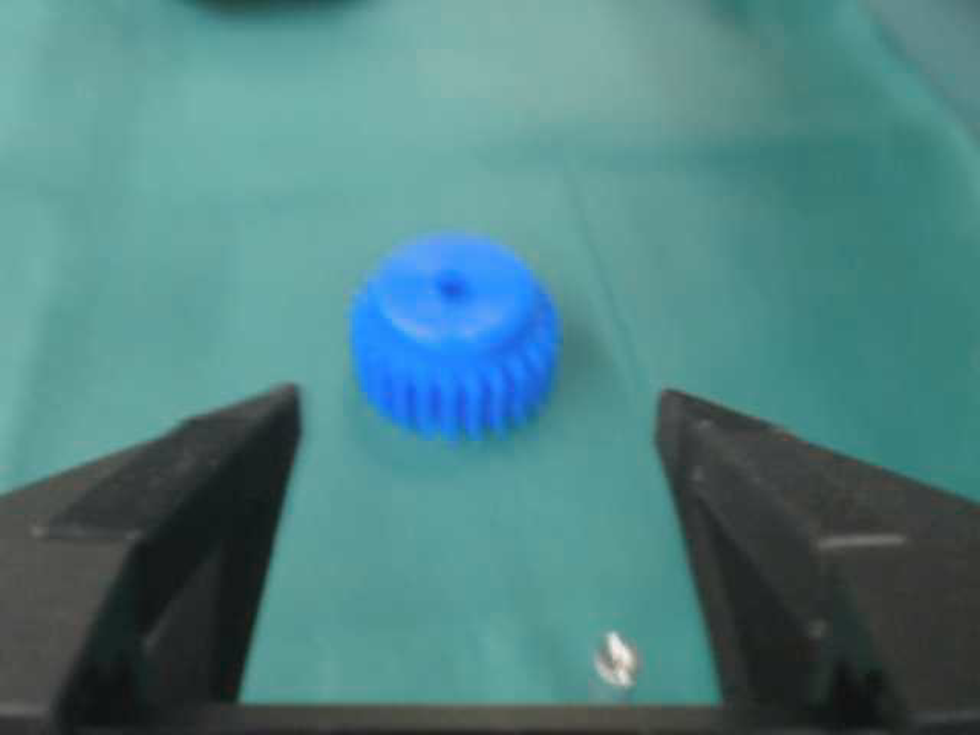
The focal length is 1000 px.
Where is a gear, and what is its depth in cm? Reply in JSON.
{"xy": [454, 325], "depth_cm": 35.7}
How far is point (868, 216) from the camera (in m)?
0.472
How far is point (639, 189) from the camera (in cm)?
48.5
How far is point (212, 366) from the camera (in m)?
0.400
